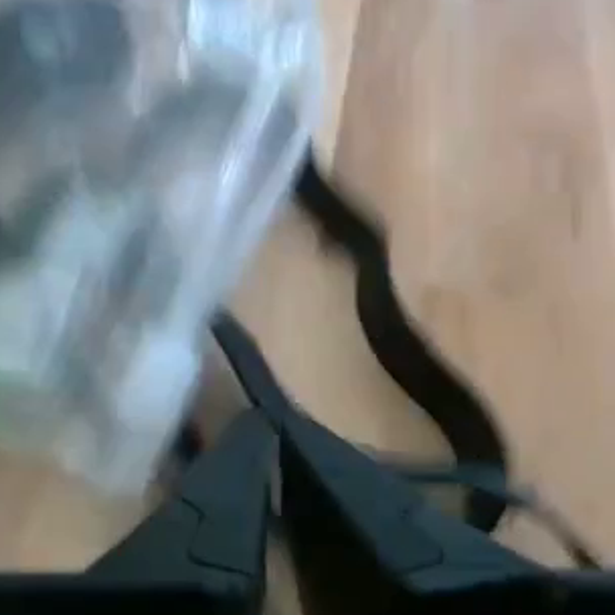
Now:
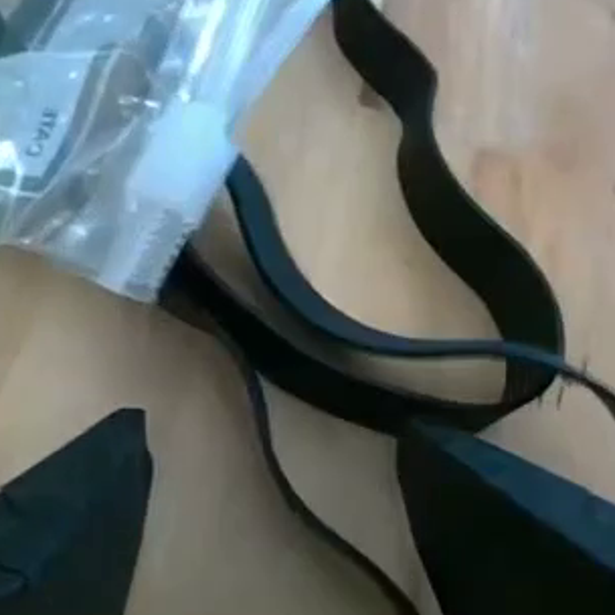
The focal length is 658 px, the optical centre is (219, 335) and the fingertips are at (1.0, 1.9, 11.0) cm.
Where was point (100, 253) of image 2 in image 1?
[98, 457]
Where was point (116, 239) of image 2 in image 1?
[110, 446]
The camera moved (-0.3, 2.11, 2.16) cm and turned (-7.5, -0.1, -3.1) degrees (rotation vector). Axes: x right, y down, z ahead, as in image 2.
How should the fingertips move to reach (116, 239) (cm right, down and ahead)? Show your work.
In image 1: (110, 446)
Lens distortion: small
Without the rotation = (110, 446) rotated by (7.5, 0.1, 3.1) degrees = (109, 353)
Disparity in y = 353 - 239 = 114 px
Pixels from centre = 353 - 335 = 18 px
Depth = (focal length × move down - pixels from centre × move ahead) / disparity = (658 × 2.11 - 18 × 2.16) / 114 = (1388.38 - 38.88) / 114 = 1349.5 / 114 = 11.8 cm
Right of the camera = (x - centre x) × depth / focal length = (116 - 219) × 11.8 / 658 = -1.8 cm
Down from the camera = (y - centre y) × depth / focal length = (239 - 335) × 11.8 / 658 = -1.7 cm
Offset = (right, down, depth) - fingertips = (-1.8, -1.7, 11.8) - (1.0, 1.9, 11.0) = (-2.8, -3.6, 0.8) cm
Between the fingers? no
